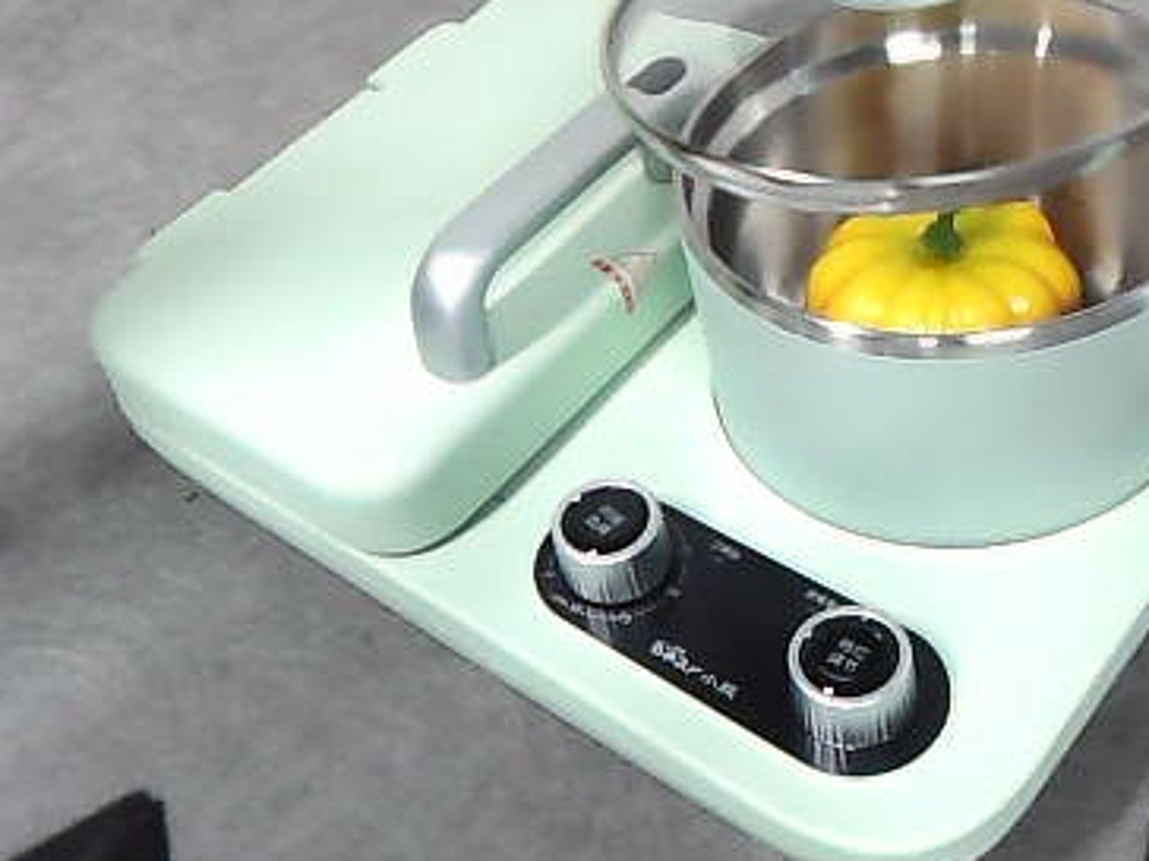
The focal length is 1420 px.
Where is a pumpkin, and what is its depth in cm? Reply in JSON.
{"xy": [945, 266], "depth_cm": 41.4}
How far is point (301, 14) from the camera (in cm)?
78.1
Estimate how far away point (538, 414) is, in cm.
45.3
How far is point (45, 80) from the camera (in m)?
0.777
